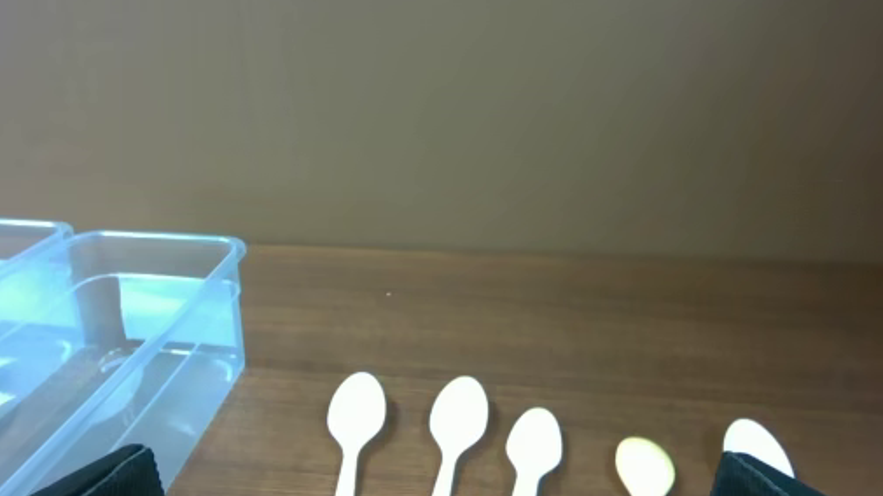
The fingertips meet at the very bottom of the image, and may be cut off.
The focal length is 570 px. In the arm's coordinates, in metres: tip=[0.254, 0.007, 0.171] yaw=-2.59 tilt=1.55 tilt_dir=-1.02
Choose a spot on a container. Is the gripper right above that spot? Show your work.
Container: pixel (104, 351)
Going straight down, the gripper lands: below the picture
Gap right in the picture ≈ -0.257 m
Gap up in the picture ≈ 0.296 m
Picture right, in the arm's axes = (cos(yaw), sin(yaw)) = (cos(-2.59), sin(-2.59)) = (-0.852, -0.524)
Picture up, in the arm's axes = (-sin(yaw), cos(yaw)) = (0.524, -0.852)
Move = gap right × picture right + gap up × picture up = -0.257 × (-0.852, -0.524) + 0.296 × (0.524, -0.852) = (0.374, -0.118) m
Goal = tip + move = (0.254, 0.007) + (0.374, -0.118) = (0.628, -0.111) m
Length of the move = √(0.374² + (-0.118)²) = 0.392 m
Lined up (within 0.02 m)? 0.392 ≥ 0.02, so no
